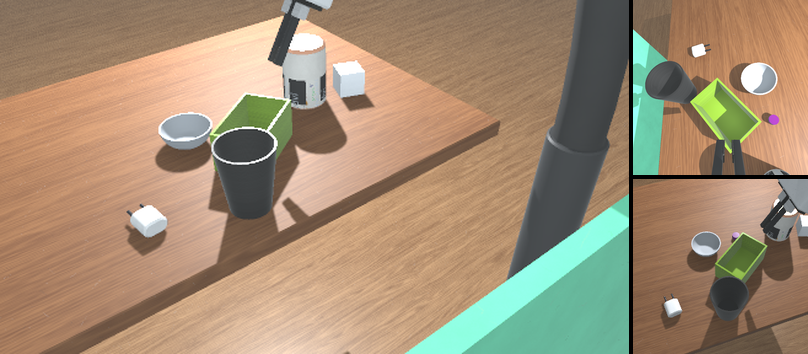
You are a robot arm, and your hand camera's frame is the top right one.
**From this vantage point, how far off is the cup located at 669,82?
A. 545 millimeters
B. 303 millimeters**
B

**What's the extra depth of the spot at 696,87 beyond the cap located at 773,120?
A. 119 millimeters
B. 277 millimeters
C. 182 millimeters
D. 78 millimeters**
D

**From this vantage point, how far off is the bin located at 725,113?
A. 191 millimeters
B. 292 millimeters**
B

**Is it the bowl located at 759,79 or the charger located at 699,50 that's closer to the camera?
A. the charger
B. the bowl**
B

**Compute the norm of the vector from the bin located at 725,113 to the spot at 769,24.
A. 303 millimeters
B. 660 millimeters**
A

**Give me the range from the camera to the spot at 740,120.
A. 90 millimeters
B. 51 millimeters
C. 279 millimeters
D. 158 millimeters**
C

